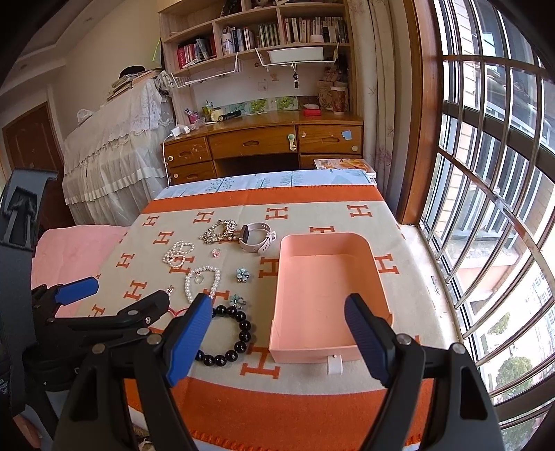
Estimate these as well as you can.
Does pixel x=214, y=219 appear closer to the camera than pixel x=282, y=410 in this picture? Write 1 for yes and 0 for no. 0
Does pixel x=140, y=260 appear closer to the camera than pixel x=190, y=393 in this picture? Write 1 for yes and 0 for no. 0
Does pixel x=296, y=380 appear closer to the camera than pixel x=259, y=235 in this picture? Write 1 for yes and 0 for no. 1
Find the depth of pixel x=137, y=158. 42.0 inches
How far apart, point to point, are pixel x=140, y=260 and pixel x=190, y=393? 12.2 inches
